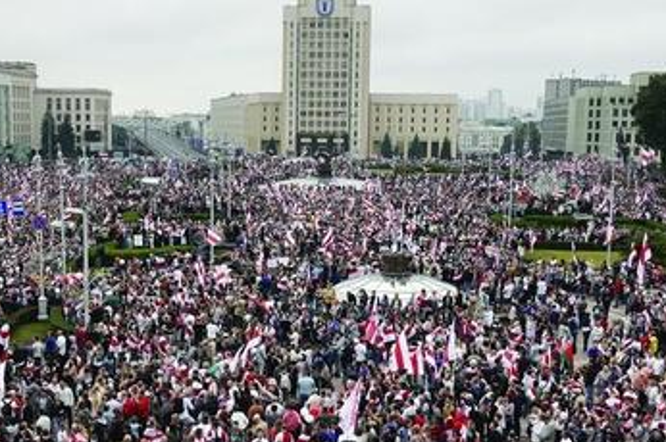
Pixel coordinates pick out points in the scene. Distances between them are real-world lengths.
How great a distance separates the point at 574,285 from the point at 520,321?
5.69 meters

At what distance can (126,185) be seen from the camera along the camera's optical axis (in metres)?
74.8

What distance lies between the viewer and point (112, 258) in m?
42.7

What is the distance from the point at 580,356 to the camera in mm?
28161

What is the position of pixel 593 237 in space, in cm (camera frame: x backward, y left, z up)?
(-4980, -1176, -79)

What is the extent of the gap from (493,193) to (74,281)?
3810cm

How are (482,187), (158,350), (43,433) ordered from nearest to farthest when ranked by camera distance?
(43,433) < (158,350) < (482,187)

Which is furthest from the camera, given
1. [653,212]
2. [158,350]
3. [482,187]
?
[482,187]

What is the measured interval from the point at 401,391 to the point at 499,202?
4404 centimetres

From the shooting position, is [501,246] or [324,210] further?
[324,210]

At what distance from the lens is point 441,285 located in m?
36.1

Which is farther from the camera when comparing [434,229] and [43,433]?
[434,229]

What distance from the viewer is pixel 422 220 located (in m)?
53.9

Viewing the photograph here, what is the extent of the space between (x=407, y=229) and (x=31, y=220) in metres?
19.1

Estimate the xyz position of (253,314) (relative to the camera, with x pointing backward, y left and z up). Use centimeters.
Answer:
(-2884, 214, -250)

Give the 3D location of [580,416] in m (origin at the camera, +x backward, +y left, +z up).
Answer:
(-18.56, -4.21, -3.34)

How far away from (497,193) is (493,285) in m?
34.5

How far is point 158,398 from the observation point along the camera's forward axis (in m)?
19.8

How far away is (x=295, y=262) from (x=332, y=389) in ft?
52.0

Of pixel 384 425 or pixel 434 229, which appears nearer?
pixel 384 425

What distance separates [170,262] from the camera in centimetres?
4004

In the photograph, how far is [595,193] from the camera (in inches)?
2535

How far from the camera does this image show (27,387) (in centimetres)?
2058
